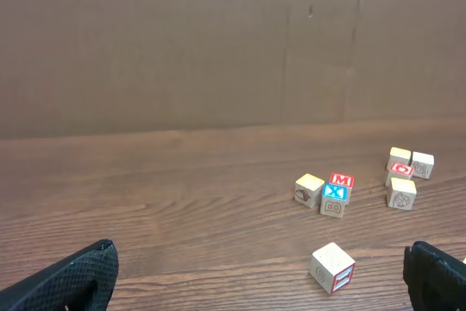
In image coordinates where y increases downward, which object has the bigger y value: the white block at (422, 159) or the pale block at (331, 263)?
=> the pale block
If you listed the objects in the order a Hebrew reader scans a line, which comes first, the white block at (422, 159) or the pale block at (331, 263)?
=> the white block
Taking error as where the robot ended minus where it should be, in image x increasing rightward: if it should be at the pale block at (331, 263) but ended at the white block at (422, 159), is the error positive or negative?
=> positive
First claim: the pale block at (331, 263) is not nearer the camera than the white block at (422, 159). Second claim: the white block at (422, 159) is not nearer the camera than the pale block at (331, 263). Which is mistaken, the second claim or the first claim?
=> the first claim
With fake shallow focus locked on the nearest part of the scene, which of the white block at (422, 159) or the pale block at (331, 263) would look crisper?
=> the pale block
